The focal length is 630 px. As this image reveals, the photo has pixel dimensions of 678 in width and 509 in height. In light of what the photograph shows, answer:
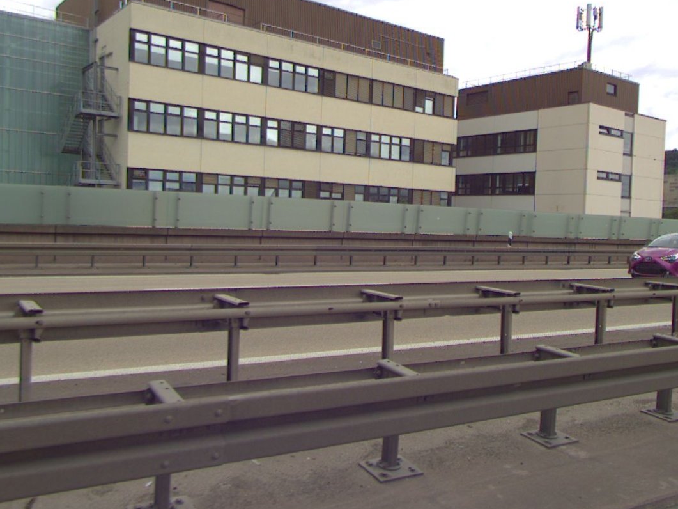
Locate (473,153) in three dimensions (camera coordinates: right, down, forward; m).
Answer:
(14.52, -10.53, 67.80)

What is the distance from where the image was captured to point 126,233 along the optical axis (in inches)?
704

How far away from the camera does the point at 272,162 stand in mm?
46392

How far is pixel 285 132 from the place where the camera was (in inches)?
1856

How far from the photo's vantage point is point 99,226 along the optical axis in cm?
1740

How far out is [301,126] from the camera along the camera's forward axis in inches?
1882

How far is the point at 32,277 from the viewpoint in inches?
529

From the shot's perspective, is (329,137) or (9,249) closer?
(9,249)

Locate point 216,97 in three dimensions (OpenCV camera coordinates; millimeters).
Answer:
(-8440, -10446, 43347)

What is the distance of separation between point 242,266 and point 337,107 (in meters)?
34.1

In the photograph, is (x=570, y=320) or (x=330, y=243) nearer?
(x=570, y=320)

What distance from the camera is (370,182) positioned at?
5223cm

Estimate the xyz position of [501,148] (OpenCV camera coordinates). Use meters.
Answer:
(16.76, -10.47, 64.69)

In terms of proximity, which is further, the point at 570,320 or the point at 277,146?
the point at 277,146

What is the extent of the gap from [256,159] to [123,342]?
40.1 metres

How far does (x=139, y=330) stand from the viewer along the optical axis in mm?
4497

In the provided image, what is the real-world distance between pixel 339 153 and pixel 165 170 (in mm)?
14605

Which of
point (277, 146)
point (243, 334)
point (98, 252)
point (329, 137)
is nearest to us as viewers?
point (243, 334)

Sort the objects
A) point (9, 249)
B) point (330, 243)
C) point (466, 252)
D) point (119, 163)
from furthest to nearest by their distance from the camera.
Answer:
1. point (119, 163)
2. point (466, 252)
3. point (330, 243)
4. point (9, 249)

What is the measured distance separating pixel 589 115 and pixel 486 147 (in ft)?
64.8

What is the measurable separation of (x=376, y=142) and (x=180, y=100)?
2097 cm

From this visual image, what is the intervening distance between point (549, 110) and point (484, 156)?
860 cm

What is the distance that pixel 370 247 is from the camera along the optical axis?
2063 centimetres
